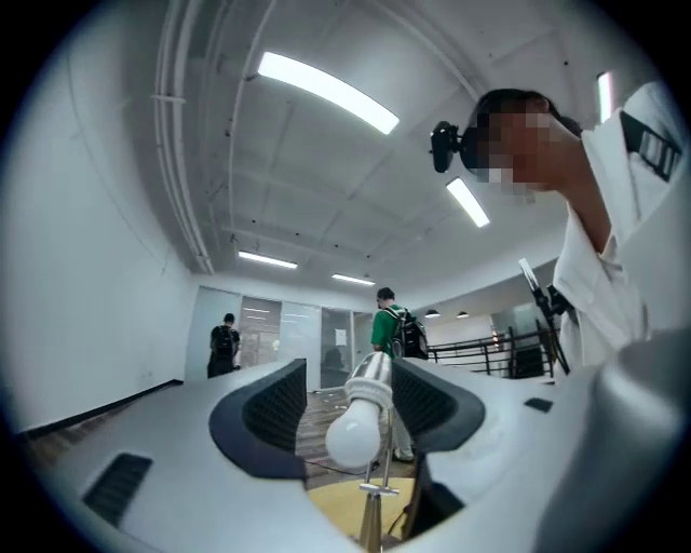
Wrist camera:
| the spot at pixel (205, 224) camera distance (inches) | 116.7 |
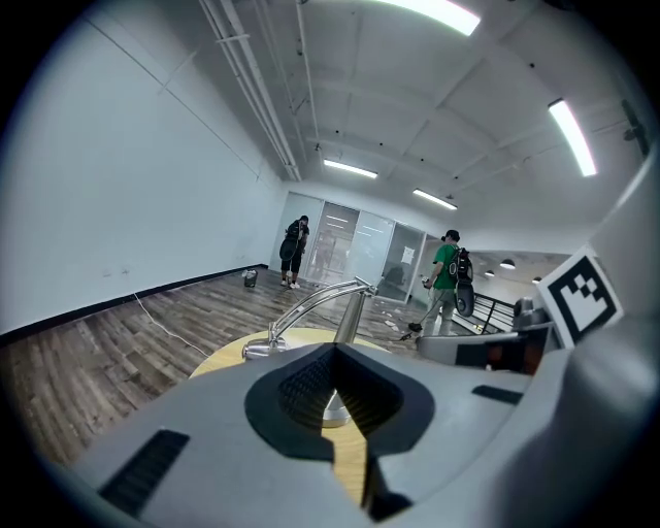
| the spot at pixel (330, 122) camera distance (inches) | 107.8 |
